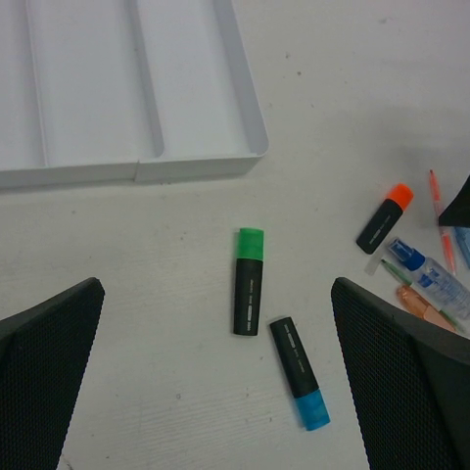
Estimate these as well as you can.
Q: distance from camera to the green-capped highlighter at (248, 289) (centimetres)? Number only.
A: 37
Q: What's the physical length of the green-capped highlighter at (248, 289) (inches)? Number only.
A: 4
